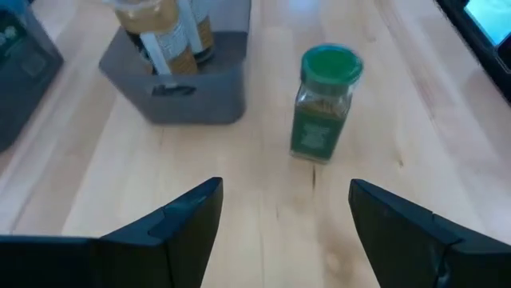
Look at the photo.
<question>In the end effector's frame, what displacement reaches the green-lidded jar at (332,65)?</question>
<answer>right by 1.7 inches, up by 1.9 inches and forward by 3.7 inches</answer>
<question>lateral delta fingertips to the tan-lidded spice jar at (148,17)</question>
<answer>left by 4.3 inches</answer>
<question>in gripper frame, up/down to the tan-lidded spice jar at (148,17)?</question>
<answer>up by 3.4 inches</answer>
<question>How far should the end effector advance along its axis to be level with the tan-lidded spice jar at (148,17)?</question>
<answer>6.4 inches</answer>
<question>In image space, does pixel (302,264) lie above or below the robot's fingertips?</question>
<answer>below</answer>
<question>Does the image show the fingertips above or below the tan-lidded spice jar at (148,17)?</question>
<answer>below</answer>
